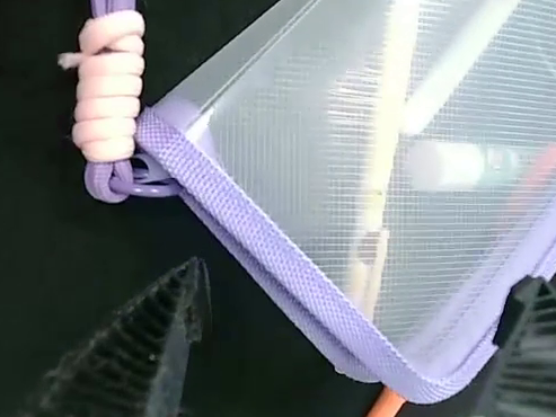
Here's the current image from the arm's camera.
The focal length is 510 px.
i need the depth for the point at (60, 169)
I'd estimate 14.0 cm.

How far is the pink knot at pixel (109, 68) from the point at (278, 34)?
5.7 cm or so.

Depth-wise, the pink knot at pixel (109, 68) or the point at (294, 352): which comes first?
The pink knot at pixel (109, 68) is nearer.

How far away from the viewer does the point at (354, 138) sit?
Roughly 18.4 cm.

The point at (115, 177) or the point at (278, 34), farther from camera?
I think the point at (278, 34).

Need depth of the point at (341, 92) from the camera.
Estimated at 17.8 cm.

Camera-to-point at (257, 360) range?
19.0 cm or so.

